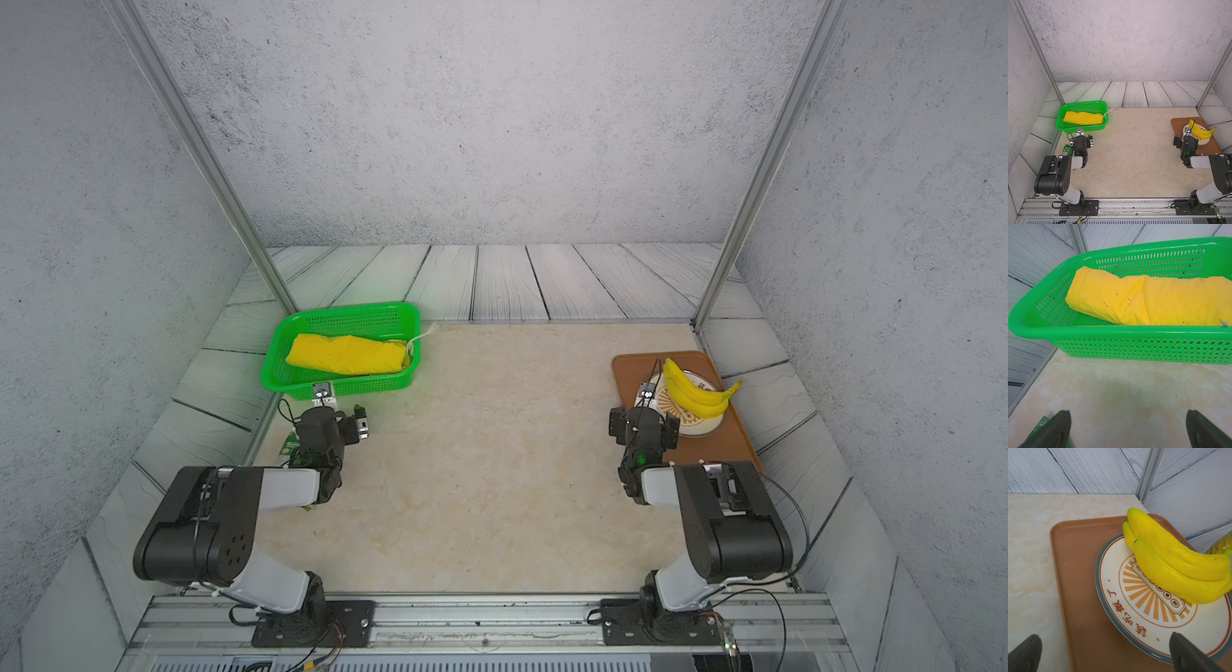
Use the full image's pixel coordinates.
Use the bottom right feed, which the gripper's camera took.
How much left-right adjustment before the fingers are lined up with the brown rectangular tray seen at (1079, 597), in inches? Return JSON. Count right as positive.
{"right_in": -1.5}
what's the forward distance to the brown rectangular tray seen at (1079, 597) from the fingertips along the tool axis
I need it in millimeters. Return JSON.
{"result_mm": 76}
